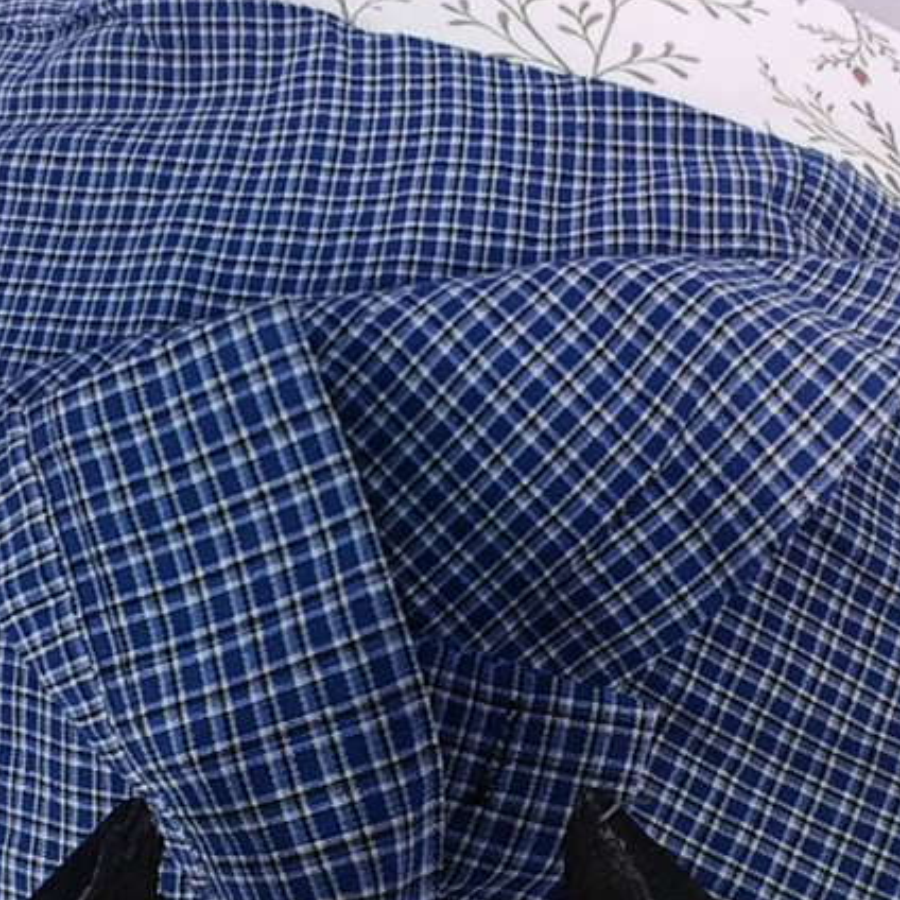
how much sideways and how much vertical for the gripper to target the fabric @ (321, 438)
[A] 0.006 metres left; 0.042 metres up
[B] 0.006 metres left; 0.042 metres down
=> [A]
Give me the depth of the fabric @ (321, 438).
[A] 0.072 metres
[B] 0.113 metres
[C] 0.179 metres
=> [B]
